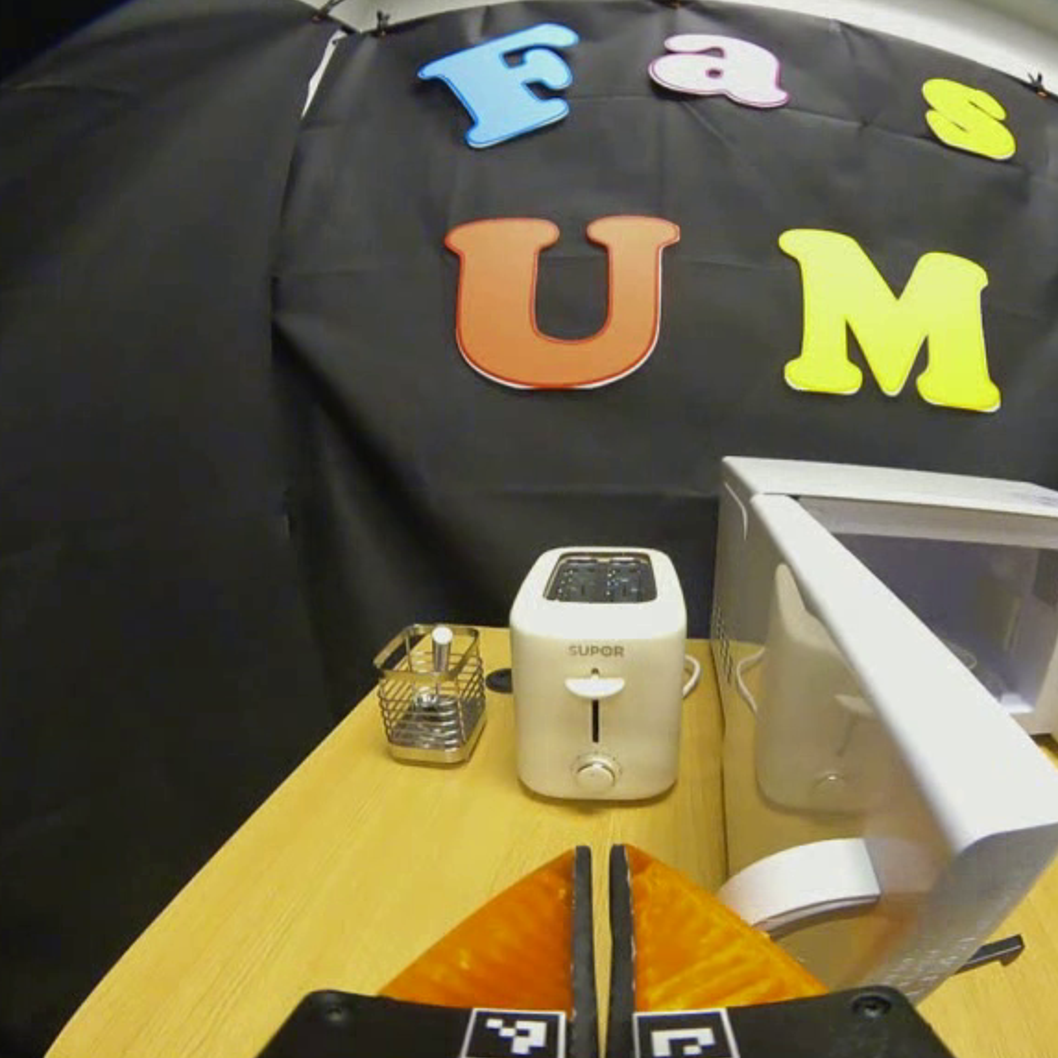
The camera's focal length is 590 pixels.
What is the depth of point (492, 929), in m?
0.100
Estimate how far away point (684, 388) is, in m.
0.742
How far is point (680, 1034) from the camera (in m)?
0.062
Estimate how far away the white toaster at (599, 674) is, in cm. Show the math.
Actual size ≈ 12.6 cm
Endpoints: (510, 674), (695, 674)
Size in pixels = 695 − 510 = 185 px
Distance from the camera = focal length × actual size ÷ size in pixels = 590 × 12.6 ÷ 185 = 40.2 cm
